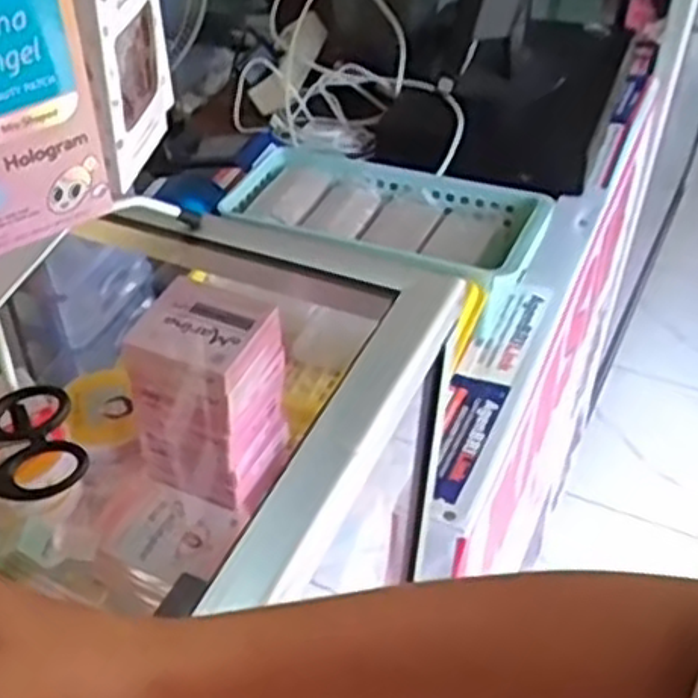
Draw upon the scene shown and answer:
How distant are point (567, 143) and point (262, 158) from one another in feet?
1.163

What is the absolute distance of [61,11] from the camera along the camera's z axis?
0.377 metres

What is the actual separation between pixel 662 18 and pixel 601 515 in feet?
2.778

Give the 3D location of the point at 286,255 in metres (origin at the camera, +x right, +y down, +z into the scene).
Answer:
(-0.038, -0.055, 0.547)

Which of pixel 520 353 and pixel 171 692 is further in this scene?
pixel 520 353

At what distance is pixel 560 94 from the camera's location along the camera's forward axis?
1.122 meters

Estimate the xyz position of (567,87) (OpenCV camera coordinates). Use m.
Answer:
(0.250, -0.303, 1.135)

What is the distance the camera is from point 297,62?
1186 mm

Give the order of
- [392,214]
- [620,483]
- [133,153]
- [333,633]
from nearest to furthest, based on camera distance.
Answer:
1. [333,633]
2. [133,153]
3. [392,214]
4. [620,483]

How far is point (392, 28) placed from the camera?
1.127m

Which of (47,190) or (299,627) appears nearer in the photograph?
(299,627)

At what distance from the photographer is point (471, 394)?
2.679ft

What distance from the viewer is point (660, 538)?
1.652m

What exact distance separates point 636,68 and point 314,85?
1.325ft

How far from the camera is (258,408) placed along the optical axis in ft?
2.026

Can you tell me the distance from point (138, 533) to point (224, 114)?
0.715m

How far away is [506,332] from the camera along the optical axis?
2.850ft

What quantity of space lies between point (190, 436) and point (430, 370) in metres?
0.164

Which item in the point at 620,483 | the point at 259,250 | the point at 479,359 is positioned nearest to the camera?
the point at 259,250

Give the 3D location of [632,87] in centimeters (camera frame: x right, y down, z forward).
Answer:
(34.8, -32.3, 122.2)

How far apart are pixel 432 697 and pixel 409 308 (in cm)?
24.4

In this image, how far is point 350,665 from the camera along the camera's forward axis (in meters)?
0.328

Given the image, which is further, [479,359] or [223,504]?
[479,359]
